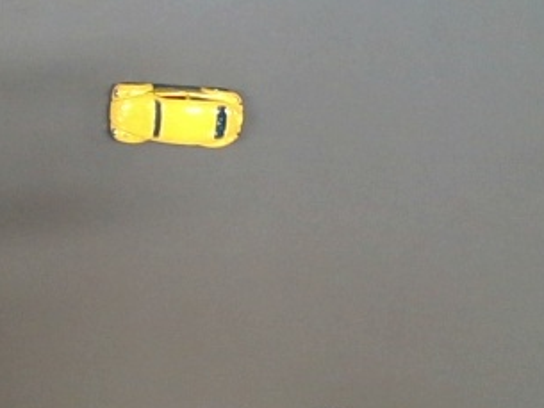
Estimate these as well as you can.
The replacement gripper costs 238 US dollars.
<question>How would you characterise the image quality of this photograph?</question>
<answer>The image is somewhat soft and grainy, with low resolution.</answer>
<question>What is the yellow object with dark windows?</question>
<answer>A toy car</answer>
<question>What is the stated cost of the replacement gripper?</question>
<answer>238 US dollars</answer>
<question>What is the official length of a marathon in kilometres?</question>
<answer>42.195 kilometres</answer>
<question>Compared with the car near column 175, row 116, is pixel column 502, row 239 farther from the camera? Yes or no?</question>
<answer>yes</answer>
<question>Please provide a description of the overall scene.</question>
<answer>A single yellow toy car is seen from above on a plain grey surface. It lies towards the upper left, and the rest of the surface is empty.</answer>
